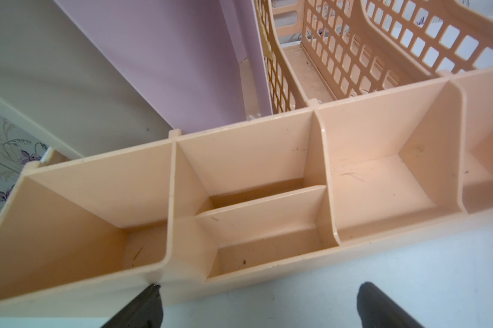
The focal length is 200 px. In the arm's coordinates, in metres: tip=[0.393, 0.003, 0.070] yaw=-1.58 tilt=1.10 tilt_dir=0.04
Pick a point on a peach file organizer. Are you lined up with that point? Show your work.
Peach file organizer: at (257, 149)
Spot straight below the gripper: (270, 307)
Offset right in the image ≈ 0.000 m
Offset up in the image ≈ 0.069 m
Image right, in the arm's axes = (cos(yaw), sin(yaw)) = (cos(-1.58), sin(-1.58)) = (-0.009, -1.000)
Image up, in the arm's axes = (-sin(yaw), cos(yaw)) = (1.000, -0.009)
Move = offset right * image right + offset up * image up = 0.000 * (-0.009, -1.000) + 0.069 * (1.000, -0.009) = (0.069, -0.001) m
Goal = tip + move = (0.393, 0.003) + (0.069, -0.001) = (0.462, 0.002) m
Distance to move = sqrt(0.069^2 + (-0.001)^2) = 0.069 m
Lined up (within 0.02 m)? 0.069 >= 0.02, so no
